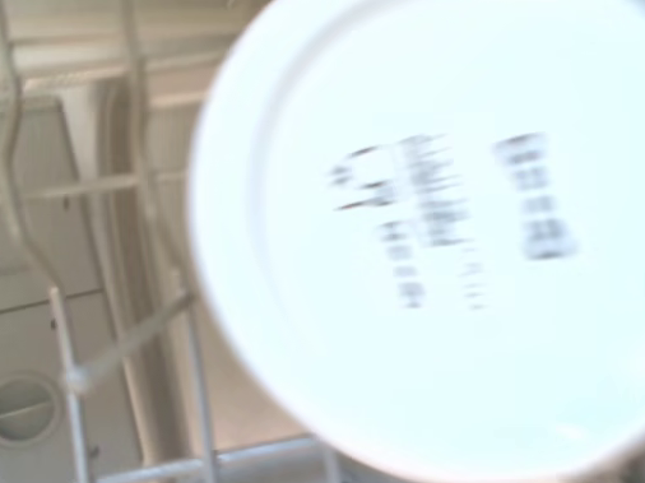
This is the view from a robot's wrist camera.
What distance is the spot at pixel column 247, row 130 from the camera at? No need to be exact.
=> It's about 5 in away.
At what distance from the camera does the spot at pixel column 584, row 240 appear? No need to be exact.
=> Close to 5 in.
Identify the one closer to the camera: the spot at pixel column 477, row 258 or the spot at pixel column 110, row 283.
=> That would be the spot at pixel column 477, row 258.
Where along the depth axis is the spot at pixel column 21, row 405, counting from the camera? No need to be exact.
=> Approximately 16 in.
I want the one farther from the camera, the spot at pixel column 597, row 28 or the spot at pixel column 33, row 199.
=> Farther: the spot at pixel column 33, row 199
